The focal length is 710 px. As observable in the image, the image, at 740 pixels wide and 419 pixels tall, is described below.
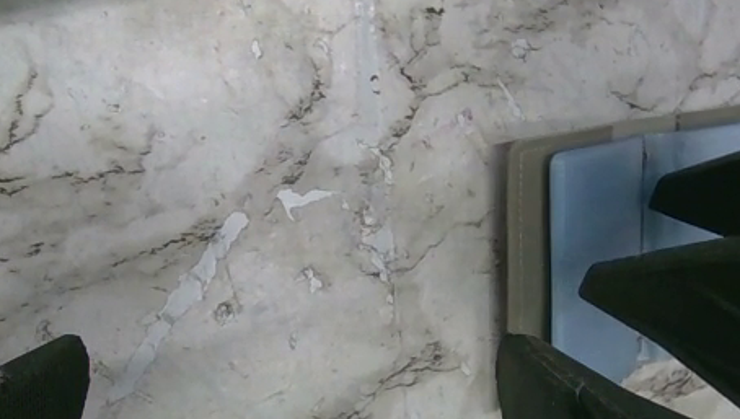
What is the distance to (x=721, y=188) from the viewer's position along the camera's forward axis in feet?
0.89

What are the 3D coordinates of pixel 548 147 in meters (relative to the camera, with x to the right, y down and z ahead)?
(0.062, -0.021, 0.256)

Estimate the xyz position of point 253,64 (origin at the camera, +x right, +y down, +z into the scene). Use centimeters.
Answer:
(-3.3, -4.0, 19.9)

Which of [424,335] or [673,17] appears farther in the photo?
[673,17]

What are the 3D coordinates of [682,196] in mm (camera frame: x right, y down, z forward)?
(119, -5, 279)

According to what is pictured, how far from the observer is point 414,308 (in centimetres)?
23.9

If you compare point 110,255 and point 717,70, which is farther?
point 717,70

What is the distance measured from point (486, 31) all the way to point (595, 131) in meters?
0.06

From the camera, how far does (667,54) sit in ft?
0.97

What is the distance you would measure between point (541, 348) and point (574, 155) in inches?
5.38

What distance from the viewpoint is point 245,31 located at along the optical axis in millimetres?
197

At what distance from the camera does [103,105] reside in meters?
0.18

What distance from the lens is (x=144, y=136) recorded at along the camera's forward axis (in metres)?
0.18

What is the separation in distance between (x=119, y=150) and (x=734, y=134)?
250 mm

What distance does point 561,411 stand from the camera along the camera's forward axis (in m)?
0.11

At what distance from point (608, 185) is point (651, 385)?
0.350 ft

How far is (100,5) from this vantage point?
0.17 meters

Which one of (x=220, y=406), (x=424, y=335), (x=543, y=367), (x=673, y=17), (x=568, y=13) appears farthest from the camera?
(x=673, y=17)

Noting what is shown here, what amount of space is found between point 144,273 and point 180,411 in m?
0.04

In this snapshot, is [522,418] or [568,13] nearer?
[522,418]

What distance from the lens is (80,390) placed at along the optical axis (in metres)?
0.14

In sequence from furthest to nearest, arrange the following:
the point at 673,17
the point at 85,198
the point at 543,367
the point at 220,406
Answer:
the point at 673,17, the point at 220,406, the point at 85,198, the point at 543,367

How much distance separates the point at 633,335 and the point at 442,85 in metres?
0.13
